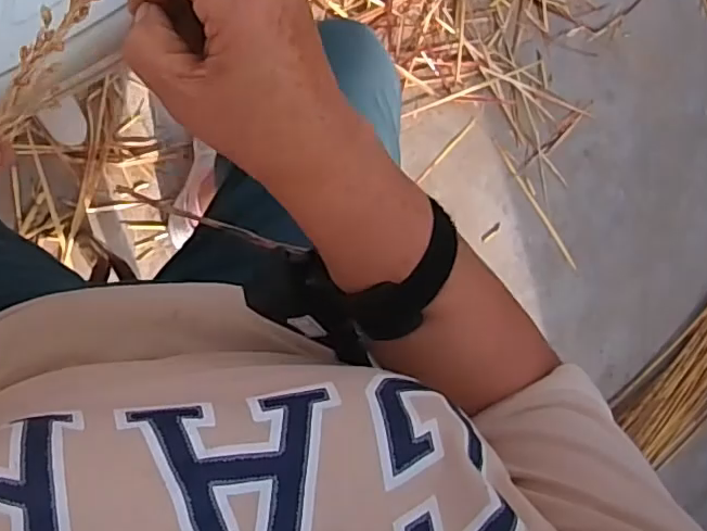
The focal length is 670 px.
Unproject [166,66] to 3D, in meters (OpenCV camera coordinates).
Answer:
(-0.070, -0.076, 0.238)

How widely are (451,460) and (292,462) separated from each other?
0.062 m

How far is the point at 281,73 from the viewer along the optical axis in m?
0.238

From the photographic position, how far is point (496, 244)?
124.5 centimetres

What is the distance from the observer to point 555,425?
32.1 centimetres

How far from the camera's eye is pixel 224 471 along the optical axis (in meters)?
0.232

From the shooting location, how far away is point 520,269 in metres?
1.274

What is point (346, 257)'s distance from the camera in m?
0.299

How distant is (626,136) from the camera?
139.1 cm

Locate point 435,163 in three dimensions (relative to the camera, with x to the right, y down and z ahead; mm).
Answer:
(150, -172, 1185)

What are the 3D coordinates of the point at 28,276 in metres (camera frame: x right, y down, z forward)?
(-0.226, 0.013, 0.433)

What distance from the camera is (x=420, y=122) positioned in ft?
3.791

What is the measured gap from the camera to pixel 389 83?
1.903 ft
